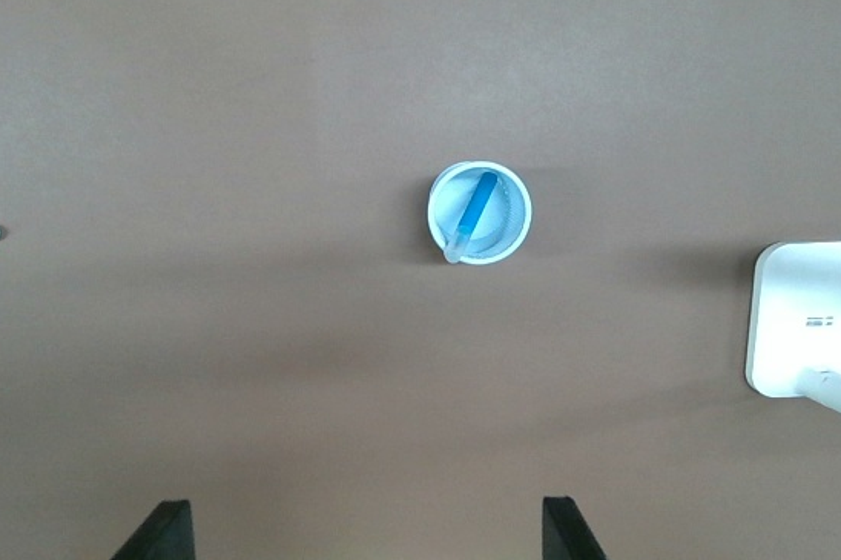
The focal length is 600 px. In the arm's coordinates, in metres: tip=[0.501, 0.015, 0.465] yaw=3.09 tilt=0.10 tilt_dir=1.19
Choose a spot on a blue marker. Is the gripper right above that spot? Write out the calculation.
Blue marker: pixel (459, 240)
Going straight down, the gripper lands at: (407, 254)
Gap right in the picture ≈ 0.049 m
Gap up in the picture ≈ 0.026 m
Picture right, in the arm's axes = (cos(yaw), sin(yaw)) = (cos(3.09), sin(3.09)) = (-0.999, 0.052)
Picture up, in the arm's axes = (-sin(yaw), cos(yaw)) = (-0.052, -0.999)
Move = gap right × picture right + gap up × picture up = 0.049 × (-0.999, 0.052) + 0.026 × (-0.052, -0.999) = (-0.050, -0.023) m
Target = tip + move = (0.501, 0.015) + (-0.050, -0.023) = (0.451, -0.008) m
Length of the move = √((-0.050)² + (-0.023)²) = 0.055 m
Lined up (within 0.02 m)? 0.055 ≥ 0.02, so no
